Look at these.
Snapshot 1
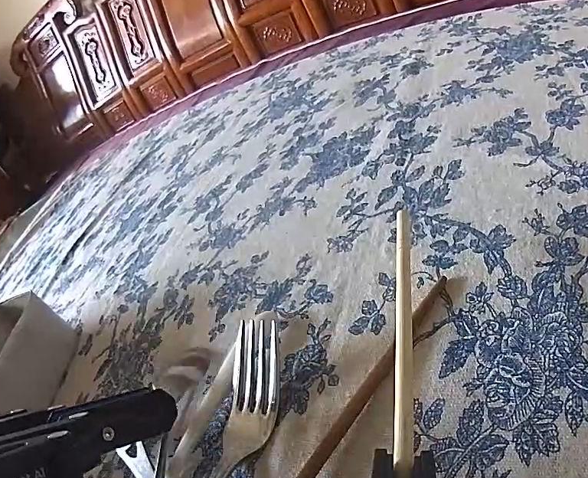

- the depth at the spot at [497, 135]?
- 0.257 metres.
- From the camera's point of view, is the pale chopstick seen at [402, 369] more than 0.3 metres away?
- No.
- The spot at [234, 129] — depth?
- 0.491 metres.
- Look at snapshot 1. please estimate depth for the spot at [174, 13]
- 1.332 metres.
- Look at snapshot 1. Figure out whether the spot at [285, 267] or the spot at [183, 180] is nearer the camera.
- The spot at [285, 267].
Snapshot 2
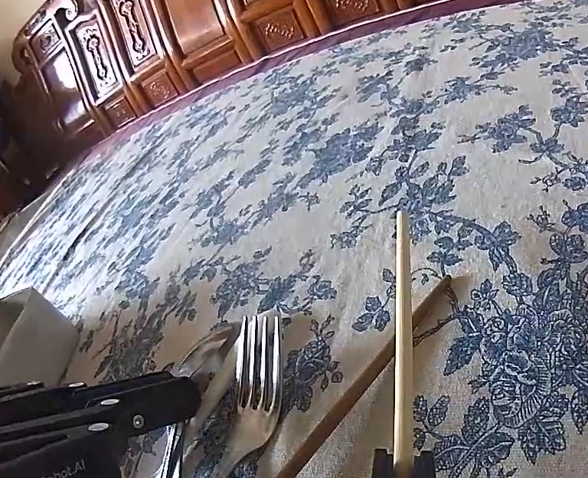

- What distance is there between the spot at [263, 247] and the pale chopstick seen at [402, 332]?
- 0.143 metres.
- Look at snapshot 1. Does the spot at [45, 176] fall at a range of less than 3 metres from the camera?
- Yes.
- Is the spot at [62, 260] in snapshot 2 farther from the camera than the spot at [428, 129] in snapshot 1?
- Yes.
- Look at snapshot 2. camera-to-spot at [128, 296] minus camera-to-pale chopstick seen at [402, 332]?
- 0.180 metres.
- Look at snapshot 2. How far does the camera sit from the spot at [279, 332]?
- 0.203 metres.
